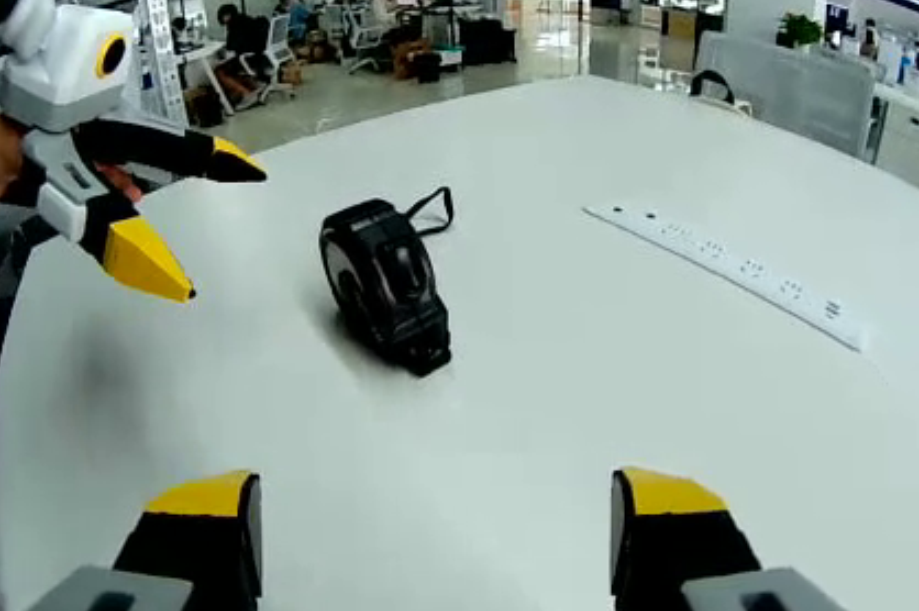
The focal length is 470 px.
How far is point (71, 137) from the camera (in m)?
0.192
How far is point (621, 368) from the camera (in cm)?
26.2
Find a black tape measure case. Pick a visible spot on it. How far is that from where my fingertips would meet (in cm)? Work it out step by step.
Where the fingertips would meet: at (452, 468), depth: about 12.5 cm
Black tape measure case: at (379, 273), depth: about 25.4 cm
Ahead = object depth - fingertip depth = 25.4 - 12.5 = 12.9 cm
Right of the fingertips: about -3.6 cm
Down from the fingertips: about -5.2 cm
Total distance = sqrt(ahead^2 + right^2 + down^2) = sqrt(12.9^2 + (-3.6)^2 + (-5.2)^2) = 14.4 cm
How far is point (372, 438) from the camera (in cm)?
23.4
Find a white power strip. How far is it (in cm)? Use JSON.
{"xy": [643, 220], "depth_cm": 41.1}
